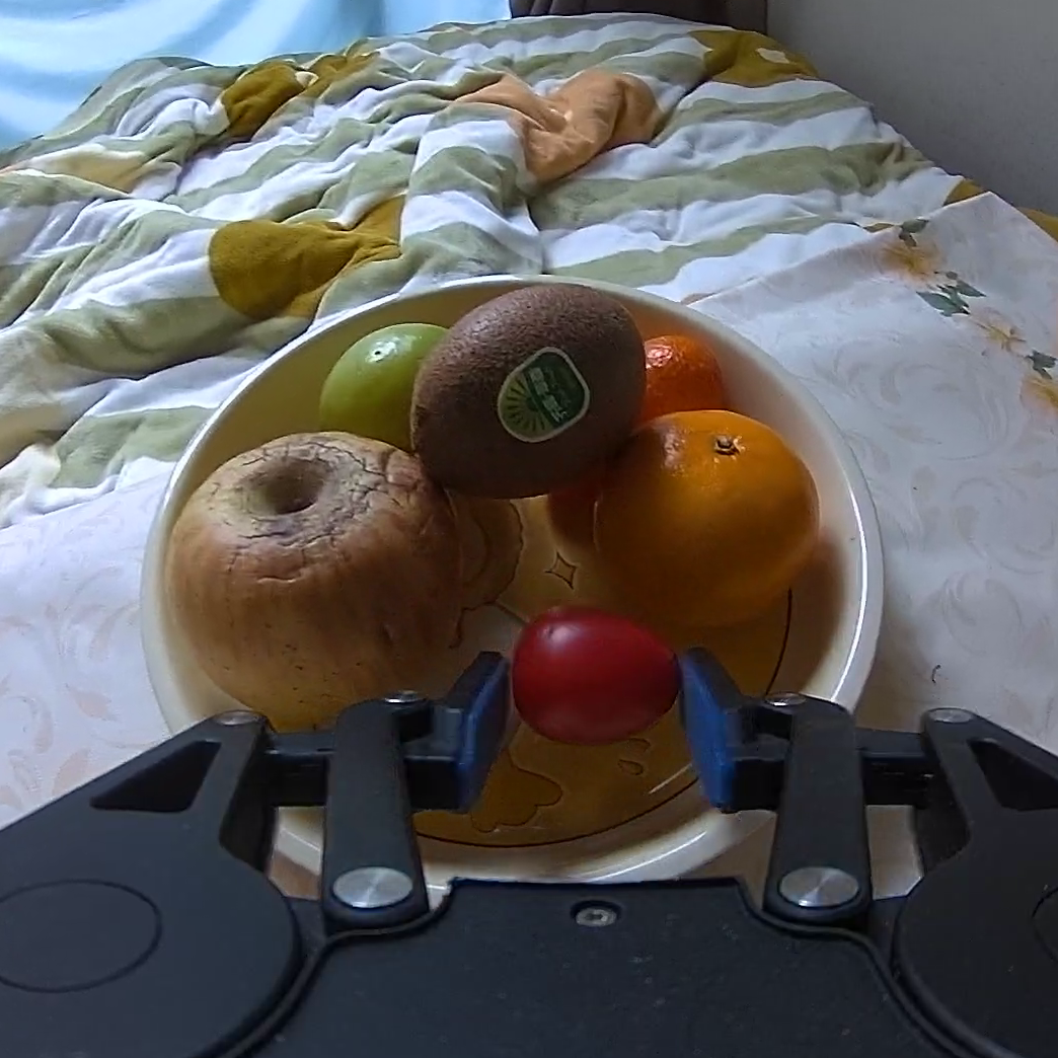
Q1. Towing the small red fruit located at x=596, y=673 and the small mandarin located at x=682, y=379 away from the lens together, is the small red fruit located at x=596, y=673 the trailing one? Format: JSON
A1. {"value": "yes"}

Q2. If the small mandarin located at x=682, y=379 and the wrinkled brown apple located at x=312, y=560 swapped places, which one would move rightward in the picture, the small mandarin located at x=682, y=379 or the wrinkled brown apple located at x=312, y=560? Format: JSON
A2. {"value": "the wrinkled brown apple"}

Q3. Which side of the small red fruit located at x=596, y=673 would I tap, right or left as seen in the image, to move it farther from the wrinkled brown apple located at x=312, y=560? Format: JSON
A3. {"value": "left"}

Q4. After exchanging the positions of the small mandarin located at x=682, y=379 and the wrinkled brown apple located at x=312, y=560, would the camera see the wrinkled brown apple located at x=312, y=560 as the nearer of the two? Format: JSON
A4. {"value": "no"}

